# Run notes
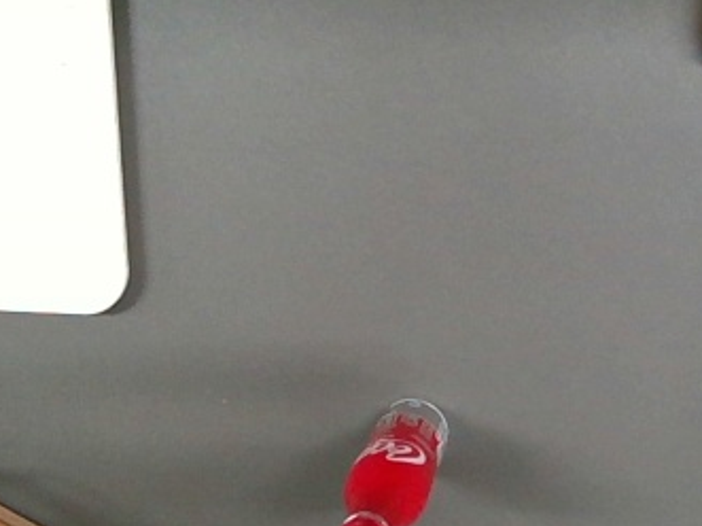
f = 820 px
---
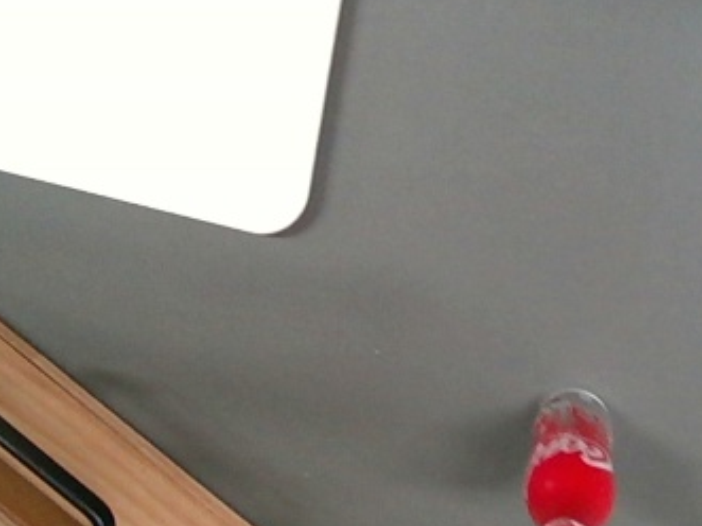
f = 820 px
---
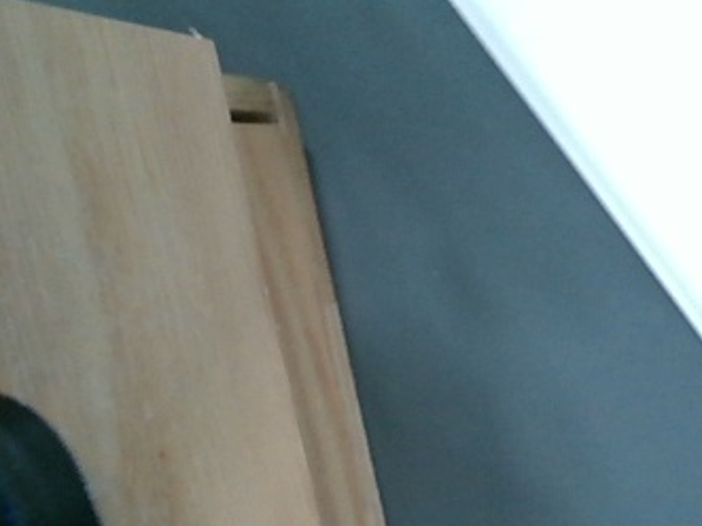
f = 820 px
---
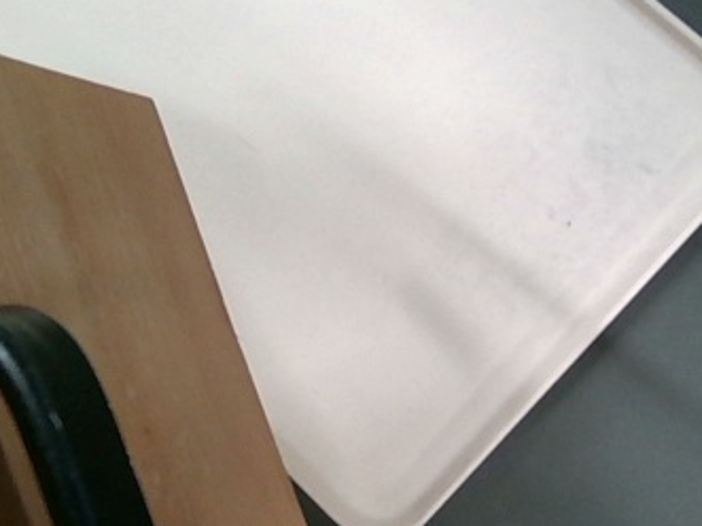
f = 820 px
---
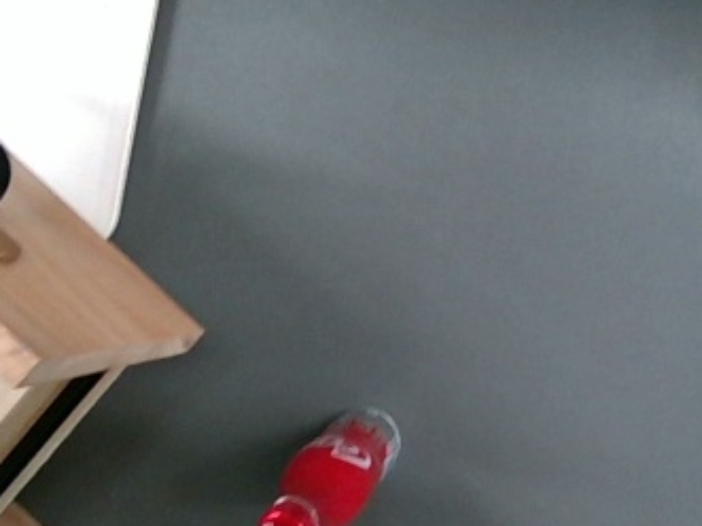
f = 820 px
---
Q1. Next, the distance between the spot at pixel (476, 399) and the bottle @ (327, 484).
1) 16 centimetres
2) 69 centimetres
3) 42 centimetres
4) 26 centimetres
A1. 1) 16 centimetres

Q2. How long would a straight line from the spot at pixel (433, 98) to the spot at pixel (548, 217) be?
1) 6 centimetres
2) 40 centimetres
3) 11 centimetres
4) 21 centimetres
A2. 3) 11 centimetres

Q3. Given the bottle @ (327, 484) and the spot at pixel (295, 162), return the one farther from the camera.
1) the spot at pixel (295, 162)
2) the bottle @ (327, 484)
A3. 1) the spot at pixel (295, 162)

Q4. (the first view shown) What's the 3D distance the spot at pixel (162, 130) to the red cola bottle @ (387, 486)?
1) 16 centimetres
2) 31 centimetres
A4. 2) 31 centimetres

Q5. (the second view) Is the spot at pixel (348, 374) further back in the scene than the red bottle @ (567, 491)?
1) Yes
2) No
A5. 1) Yes

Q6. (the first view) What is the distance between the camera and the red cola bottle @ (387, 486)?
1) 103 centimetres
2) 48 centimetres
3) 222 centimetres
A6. 2) 48 centimetres

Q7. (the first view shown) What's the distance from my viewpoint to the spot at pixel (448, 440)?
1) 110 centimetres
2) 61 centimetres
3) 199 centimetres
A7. 2) 61 centimetres

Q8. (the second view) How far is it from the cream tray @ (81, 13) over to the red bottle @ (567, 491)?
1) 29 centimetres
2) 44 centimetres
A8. 2) 44 centimetres

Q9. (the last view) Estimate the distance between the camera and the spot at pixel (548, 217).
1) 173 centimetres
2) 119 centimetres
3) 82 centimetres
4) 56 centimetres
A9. 4) 56 centimetres

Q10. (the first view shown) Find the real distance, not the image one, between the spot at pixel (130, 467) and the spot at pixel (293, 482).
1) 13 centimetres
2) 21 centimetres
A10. 1) 13 centimetres

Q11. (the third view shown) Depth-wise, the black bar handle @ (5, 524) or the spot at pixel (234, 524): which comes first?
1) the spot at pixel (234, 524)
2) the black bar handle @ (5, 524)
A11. 2) the black bar handle @ (5, 524)

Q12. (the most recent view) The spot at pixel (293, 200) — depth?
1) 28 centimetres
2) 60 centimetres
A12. 2) 60 centimetres

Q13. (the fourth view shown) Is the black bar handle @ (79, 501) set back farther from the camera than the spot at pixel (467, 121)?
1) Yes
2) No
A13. 2) No

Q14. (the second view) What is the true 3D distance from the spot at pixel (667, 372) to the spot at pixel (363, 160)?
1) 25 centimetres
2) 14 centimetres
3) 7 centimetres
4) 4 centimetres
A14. 1) 25 centimetres

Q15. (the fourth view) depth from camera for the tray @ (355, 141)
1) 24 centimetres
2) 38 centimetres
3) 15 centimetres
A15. 2) 38 centimetres

